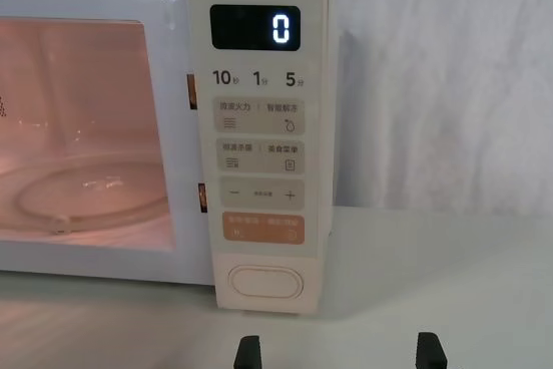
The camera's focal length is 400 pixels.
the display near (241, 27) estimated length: 52 mm
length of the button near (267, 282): 57 mm
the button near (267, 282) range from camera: 302 mm
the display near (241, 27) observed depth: 229 mm
